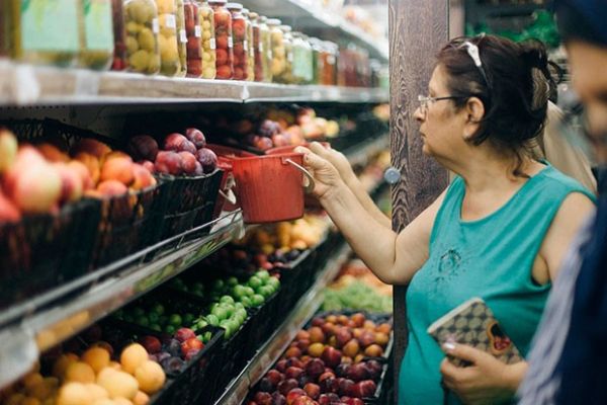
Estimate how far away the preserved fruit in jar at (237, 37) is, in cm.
282.2
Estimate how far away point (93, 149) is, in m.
1.854
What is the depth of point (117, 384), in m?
1.754
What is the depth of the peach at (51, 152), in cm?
157.8
